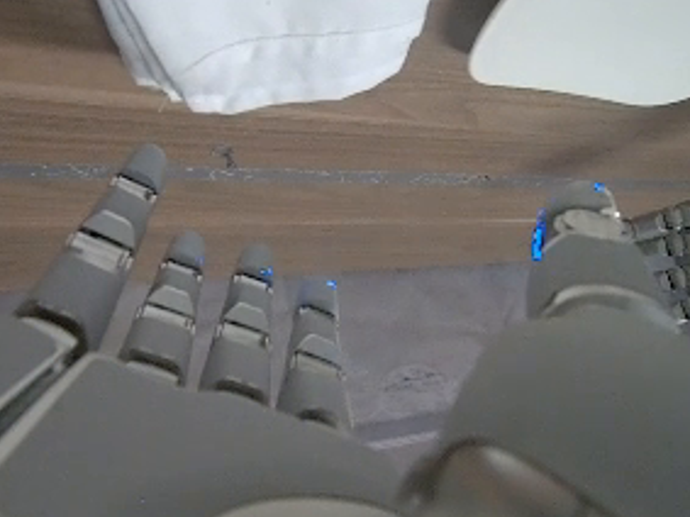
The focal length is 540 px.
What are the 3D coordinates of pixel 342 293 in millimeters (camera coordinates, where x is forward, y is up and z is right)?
(706, -42, -8)

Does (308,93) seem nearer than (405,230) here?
Yes

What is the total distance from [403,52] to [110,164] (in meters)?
0.187

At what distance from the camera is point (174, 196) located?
0.387m

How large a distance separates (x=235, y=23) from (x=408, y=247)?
0.480m

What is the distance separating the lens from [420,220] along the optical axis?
586mm

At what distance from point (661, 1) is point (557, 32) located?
48 mm

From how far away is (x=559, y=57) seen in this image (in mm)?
295

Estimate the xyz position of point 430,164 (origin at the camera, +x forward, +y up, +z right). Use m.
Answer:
(0.445, 0.069, 0.064)

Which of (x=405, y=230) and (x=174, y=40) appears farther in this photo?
(x=405, y=230)

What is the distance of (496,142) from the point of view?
1.421ft

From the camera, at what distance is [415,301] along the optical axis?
76.8 cm

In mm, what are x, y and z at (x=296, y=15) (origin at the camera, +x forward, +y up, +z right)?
(218, 90, -21)

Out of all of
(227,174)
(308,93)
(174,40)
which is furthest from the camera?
(227,174)

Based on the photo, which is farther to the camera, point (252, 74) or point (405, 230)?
point (405, 230)

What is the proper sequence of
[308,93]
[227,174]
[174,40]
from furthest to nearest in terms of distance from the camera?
[227,174] > [308,93] > [174,40]

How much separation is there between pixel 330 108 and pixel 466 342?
535 millimetres

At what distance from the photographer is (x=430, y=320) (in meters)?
0.770

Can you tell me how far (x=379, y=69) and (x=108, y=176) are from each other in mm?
189

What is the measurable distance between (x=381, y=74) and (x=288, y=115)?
0.079 metres

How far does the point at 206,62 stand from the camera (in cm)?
22.2

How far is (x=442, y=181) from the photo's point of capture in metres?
0.489

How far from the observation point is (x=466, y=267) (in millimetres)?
853
